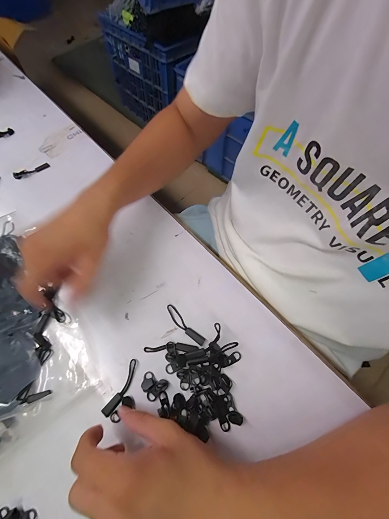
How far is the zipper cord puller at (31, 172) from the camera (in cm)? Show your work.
Endpoints: (13, 177), (50, 165)
Actual span ≈ 6.8 cm
Span in the image = √((50 - 13)² + (177 - 165)²) = 39 px
Focal length ≈ 230 px
Depth = focal length · actual span / span in the image = 230 · 6.8 / 39 = 40.1 cm
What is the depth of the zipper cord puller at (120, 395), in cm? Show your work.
Endpoints: (132, 359), (112, 421)
Actual span ≈ 7.1 cm
Span in the image = √((132 - 112)² + (421 - 359)²) = 65 px
Depth = focal length · actual span / span in the image = 230 · 7.1 / 65 = 25.1 cm
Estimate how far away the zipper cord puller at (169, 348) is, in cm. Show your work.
Endpoints: (143, 348), (200, 348)
Actual span ≈ 6.5 cm
Span in the image = 200 - 143 = 57 px
Depth = focal length · actual span / span in the image = 230 · 6.5 / 57 = 26.2 cm
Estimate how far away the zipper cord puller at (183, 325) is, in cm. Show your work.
Endpoints: (167, 307), (203, 344)
Actual span ≈ 6.2 cm
Span in the image = √((203 - 167)² + (344 - 307)²) = 52 px
Depth = focal length · actual span / span in the image = 230 · 6.2 / 52 = 27.4 cm
